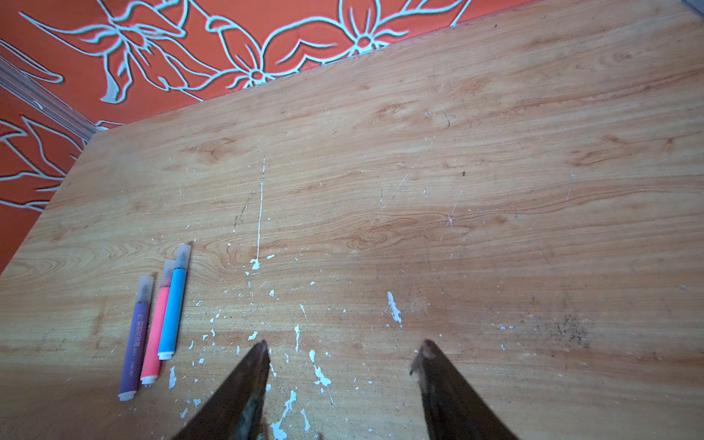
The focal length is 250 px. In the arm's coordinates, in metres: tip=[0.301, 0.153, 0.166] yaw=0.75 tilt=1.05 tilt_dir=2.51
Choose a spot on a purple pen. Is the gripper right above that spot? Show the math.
Purple pen: pixel (135, 335)
Where the gripper would land: (396, 365)
Error right in the picture ≈ -0.307 m
Error up in the picture ≈ 0.034 m
Picture right, in the arm's axes = (cos(yaw), sin(yaw)) = (cos(0.75), sin(0.75)) = (0.732, 0.682)
Picture up, in the arm's axes = (-sin(yaw), cos(yaw)) = (-0.682, 0.732)
Move = error right · picture right + error up · picture up = -0.307 · (0.732, 0.682) + 0.034 · (-0.682, 0.732) = (-0.248, -0.184) m
Goal = tip + move = (0.301, 0.153) + (-0.248, -0.184) = (0.053, -0.031) m
Distance to move = √((-0.248)² + (-0.184)²) = 0.309 m
Lined up (within 0.02 m)? 0.309 ≥ 0.02, so no
